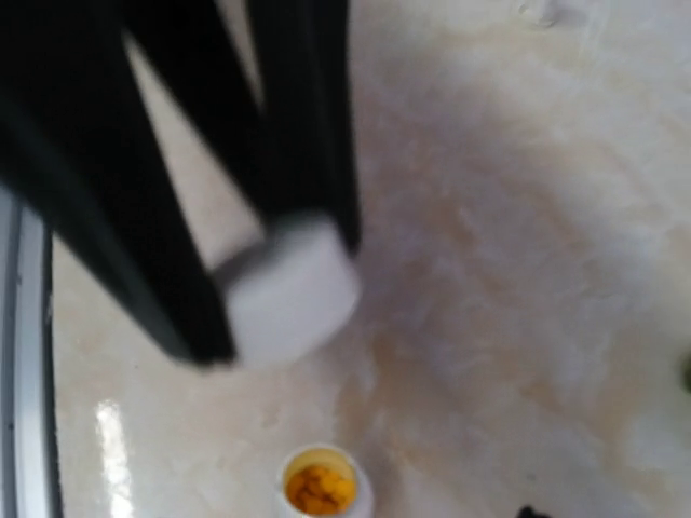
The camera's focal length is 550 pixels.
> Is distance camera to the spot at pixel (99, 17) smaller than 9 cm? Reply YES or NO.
YES
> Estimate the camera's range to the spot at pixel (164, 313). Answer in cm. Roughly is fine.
Close to 7 cm.
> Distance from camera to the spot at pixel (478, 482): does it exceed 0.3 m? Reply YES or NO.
NO
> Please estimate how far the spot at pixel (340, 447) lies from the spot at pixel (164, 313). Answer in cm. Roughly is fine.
They're about 13 cm apart.
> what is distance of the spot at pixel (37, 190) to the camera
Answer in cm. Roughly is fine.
Close to 7 cm.
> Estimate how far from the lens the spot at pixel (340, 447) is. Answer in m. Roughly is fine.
Its depth is about 0.19 m.
